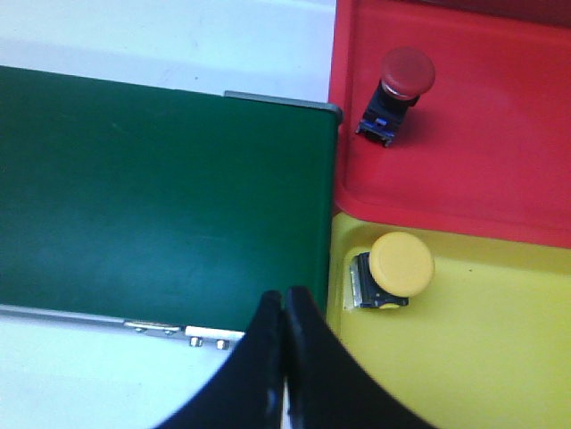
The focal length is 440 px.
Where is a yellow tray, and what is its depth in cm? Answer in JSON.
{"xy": [475, 355], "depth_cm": 31.4}
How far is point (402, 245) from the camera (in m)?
0.259
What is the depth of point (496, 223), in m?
0.319
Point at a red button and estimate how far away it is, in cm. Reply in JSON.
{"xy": [407, 71], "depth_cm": 30.4}
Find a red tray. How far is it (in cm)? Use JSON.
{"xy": [476, 163], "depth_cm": 37.0}
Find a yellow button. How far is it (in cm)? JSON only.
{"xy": [401, 263], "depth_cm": 25.5}
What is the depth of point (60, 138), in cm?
27.3
